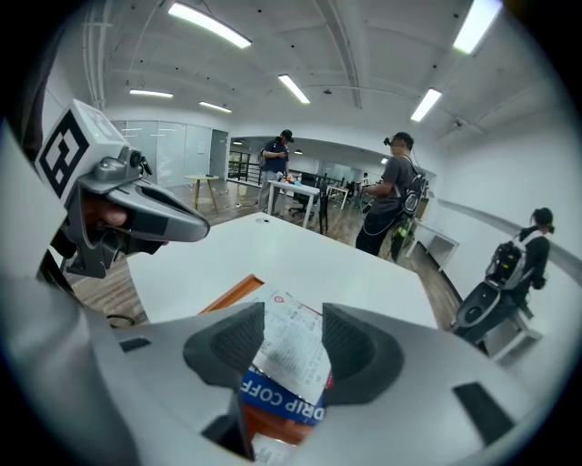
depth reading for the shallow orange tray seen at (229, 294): 0.16 m
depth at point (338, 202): 5.38 m
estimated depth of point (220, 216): 2.49 m
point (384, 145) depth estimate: 3.00 m
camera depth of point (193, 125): 3.62 m
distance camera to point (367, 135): 3.09 m
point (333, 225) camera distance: 3.08 m
